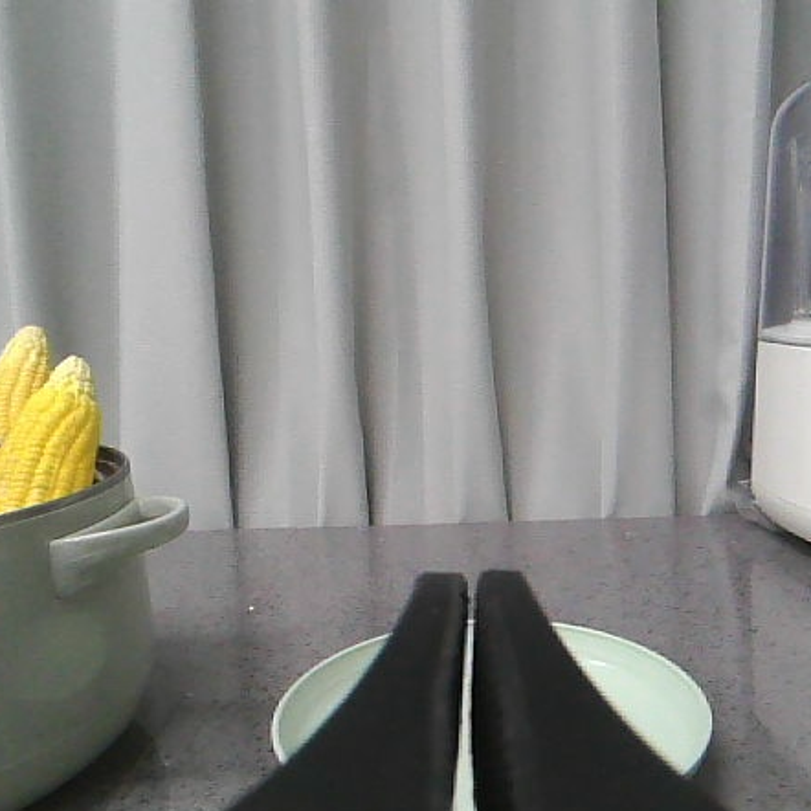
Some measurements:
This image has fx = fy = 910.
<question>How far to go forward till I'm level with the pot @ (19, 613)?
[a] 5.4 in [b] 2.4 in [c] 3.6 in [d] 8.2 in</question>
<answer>d</answer>
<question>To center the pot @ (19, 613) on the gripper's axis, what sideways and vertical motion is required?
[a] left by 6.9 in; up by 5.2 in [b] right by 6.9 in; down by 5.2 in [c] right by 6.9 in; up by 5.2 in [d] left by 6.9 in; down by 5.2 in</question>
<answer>d</answer>
